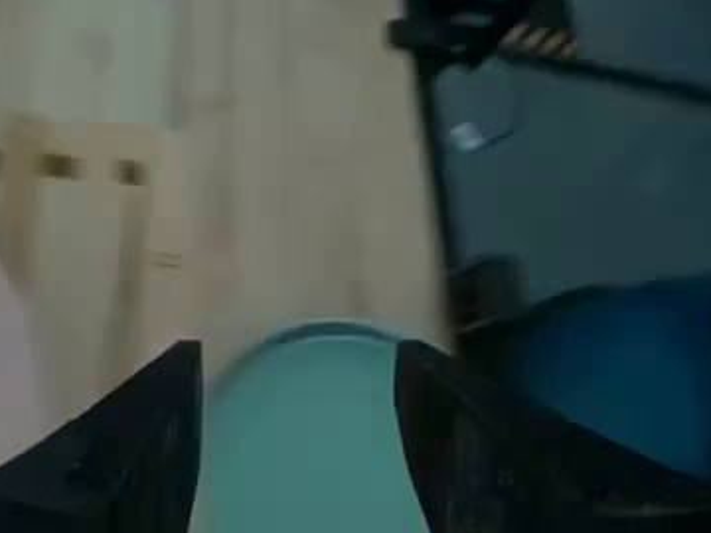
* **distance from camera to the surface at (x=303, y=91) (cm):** 49.9
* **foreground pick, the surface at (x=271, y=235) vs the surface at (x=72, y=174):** surface at (x=72, y=174)
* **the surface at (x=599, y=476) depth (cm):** 6.7
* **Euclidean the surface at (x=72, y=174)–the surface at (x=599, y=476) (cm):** 20.6
